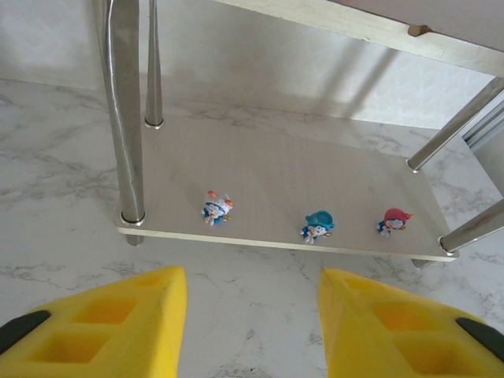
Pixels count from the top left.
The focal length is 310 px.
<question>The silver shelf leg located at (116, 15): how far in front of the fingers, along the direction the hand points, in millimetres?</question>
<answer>128</answer>
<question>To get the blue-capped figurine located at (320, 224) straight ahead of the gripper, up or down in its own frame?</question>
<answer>down</answer>
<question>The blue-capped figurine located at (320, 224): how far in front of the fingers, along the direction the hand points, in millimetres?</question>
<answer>242</answer>
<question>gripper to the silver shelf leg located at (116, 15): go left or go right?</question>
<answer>left</answer>
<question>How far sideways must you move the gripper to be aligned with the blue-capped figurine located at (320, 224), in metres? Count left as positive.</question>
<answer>-0.08</answer>
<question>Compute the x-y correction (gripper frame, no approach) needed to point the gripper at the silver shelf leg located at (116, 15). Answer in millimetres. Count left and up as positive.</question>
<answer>79, 72</answer>
